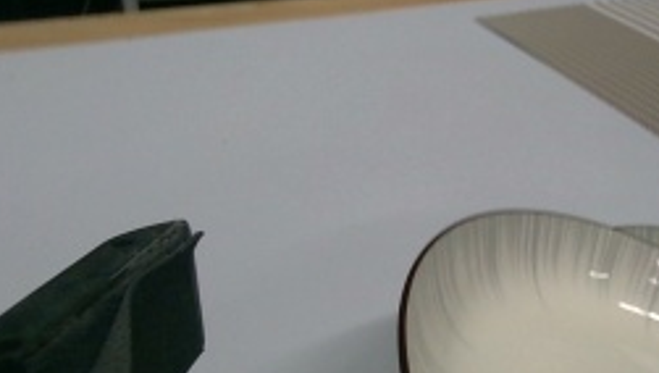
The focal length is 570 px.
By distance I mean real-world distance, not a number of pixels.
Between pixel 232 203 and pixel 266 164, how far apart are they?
37mm

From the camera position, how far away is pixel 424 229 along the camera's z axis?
0.29 m

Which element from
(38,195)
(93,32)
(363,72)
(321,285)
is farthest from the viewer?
(93,32)

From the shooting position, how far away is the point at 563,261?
220 mm

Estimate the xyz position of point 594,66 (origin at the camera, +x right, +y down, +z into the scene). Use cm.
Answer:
(22.0, -10.0, 45.1)

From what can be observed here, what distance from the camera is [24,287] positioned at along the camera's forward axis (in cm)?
25.0

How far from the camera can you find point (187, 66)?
0.41 meters

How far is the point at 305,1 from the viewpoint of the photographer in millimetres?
562

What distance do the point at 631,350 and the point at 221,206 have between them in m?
0.20

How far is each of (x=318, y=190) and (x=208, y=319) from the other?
0.320 feet

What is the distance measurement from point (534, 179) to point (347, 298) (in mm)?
146

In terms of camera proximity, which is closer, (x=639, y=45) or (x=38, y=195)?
(x=38, y=195)

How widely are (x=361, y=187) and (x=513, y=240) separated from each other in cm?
11.8

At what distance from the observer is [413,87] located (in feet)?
1.34

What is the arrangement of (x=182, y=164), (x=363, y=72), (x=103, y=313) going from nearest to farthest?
(x=103, y=313)
(x=182, y=164)
(x=363, y=72)

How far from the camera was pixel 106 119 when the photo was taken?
356 millimetres

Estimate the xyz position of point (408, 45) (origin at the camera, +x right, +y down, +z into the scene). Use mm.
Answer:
(65, -114, 467)

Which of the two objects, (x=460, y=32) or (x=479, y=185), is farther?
(x=460, y=32)

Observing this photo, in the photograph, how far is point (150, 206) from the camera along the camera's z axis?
294mm

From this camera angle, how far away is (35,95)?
1.228ft

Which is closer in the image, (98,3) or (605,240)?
(605,240)

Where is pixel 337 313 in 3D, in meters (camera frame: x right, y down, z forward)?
(0.004, 0.054, 0.242)

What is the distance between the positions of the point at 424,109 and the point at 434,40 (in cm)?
11.8
